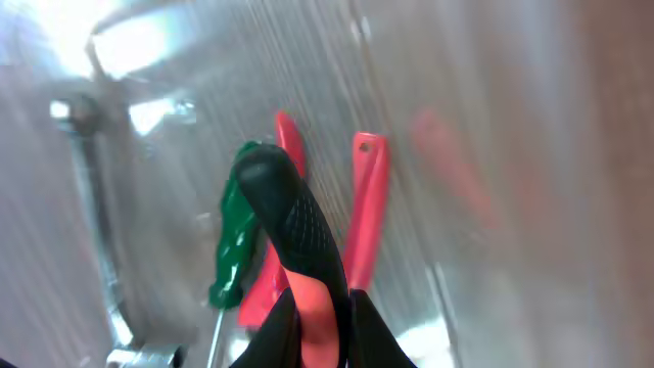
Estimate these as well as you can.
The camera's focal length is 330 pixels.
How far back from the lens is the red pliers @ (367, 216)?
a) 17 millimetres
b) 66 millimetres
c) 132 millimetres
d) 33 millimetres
c) 132 millimetres
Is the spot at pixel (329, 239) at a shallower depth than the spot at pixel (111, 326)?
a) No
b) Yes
b) Yes
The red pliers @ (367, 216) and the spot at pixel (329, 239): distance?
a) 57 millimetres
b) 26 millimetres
a) 57 millimetres
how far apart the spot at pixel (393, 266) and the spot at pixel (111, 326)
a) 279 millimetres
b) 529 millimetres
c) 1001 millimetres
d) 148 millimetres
d) 148 millimetres
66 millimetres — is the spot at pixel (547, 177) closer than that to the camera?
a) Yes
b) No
b) No
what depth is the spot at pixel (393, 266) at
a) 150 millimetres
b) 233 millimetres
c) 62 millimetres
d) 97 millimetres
a) 150 millimetres
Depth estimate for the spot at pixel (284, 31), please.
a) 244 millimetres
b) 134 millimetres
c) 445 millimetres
b) 134 millimetres
